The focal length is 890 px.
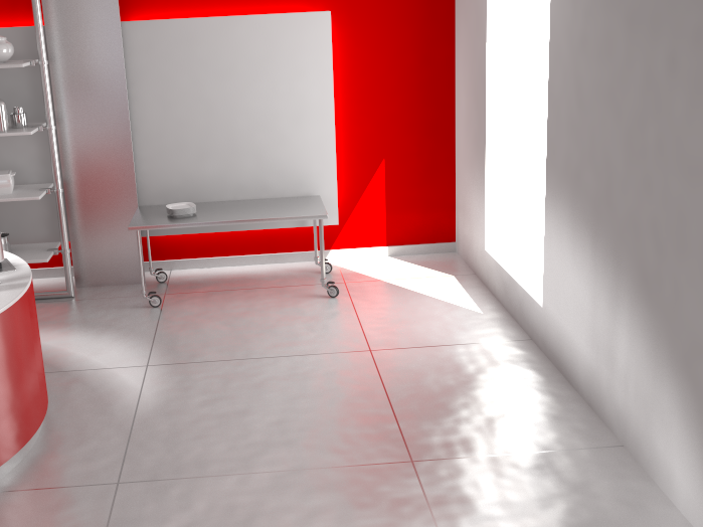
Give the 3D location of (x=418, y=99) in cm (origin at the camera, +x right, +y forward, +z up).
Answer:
(59, 783, 144)

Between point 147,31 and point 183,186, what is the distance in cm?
131

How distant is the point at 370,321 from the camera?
21.6 ft

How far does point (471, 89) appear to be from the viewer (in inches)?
288

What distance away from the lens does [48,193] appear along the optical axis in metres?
7.03

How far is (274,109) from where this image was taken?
291 inches

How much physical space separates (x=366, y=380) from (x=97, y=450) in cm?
170

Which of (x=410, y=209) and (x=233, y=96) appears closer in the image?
(x=233, y=96)

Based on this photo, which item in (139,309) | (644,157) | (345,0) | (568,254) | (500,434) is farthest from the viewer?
(345,0)

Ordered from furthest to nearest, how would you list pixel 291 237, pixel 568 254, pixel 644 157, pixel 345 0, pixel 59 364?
pixel 291 237 → pixel 345 0 → pixel 59 364 → pixel 568 254 → pixel 644 157

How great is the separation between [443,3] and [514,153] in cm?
156

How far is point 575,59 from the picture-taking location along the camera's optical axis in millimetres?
5015

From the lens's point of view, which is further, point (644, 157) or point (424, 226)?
point (424, 226)

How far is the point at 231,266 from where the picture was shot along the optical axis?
804cm

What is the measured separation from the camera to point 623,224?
4.55 metres

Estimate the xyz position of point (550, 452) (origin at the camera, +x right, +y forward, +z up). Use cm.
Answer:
(102, 470, -97)

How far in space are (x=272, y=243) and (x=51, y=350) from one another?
2.45 meters

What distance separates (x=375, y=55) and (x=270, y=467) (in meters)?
4.23

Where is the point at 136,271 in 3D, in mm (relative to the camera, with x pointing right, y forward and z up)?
(-1852, 7578, -65)

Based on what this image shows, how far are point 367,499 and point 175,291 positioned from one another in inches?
141

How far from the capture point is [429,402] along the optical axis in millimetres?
5281

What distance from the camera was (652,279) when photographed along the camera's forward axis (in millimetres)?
4272

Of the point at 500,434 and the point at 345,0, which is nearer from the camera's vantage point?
the point at 500,434
